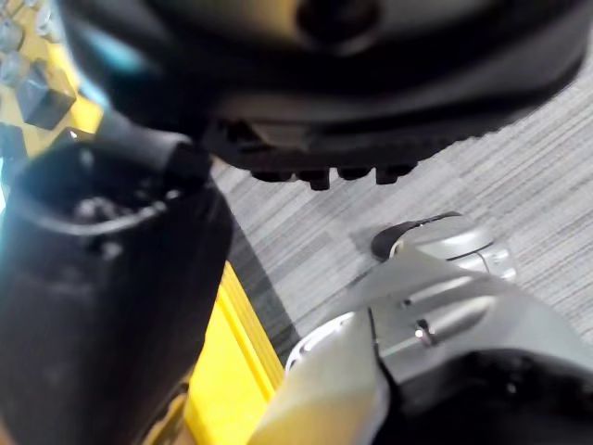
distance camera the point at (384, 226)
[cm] 59.1 cm
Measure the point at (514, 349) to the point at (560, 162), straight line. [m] 0.645 m
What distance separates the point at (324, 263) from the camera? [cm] 62.5 cm
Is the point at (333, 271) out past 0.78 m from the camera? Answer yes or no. No
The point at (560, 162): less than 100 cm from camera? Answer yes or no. Yes
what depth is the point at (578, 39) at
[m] 0.043 m
